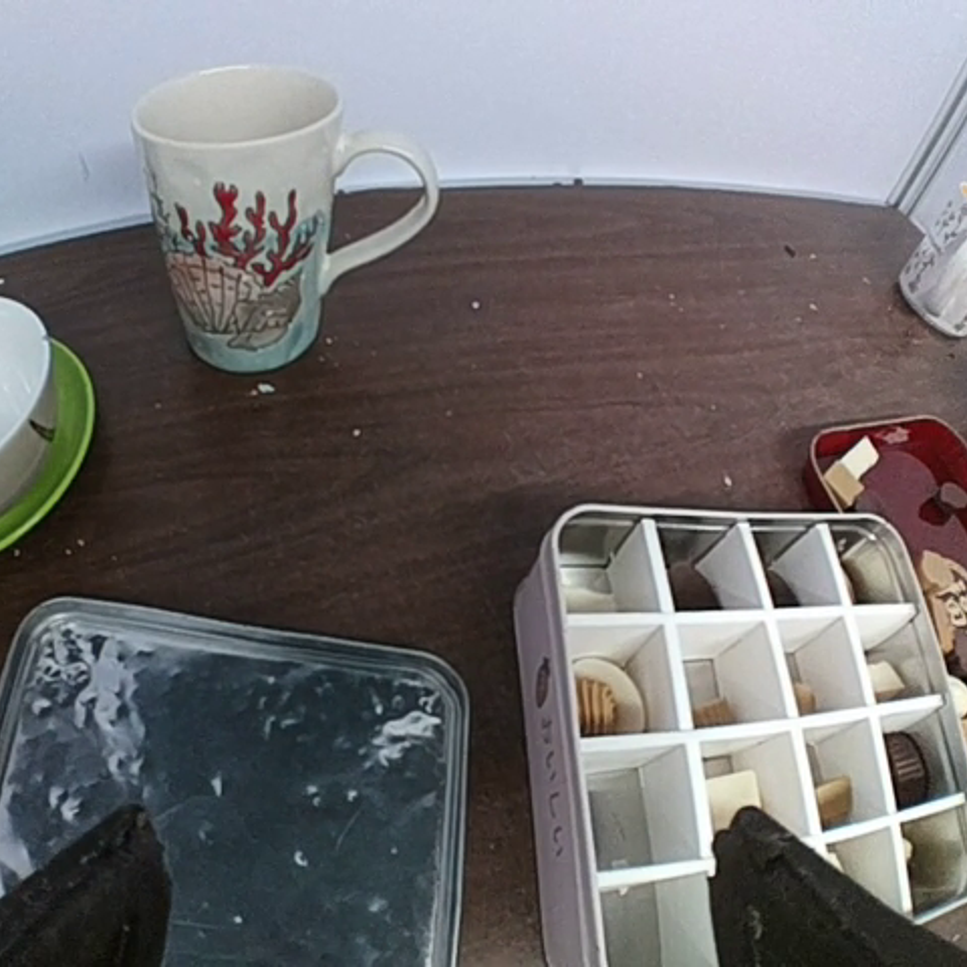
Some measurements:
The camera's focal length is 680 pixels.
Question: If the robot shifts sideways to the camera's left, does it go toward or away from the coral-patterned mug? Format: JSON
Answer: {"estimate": "toward"}

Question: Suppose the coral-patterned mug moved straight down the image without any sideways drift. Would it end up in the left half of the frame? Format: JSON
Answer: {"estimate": "yes"}

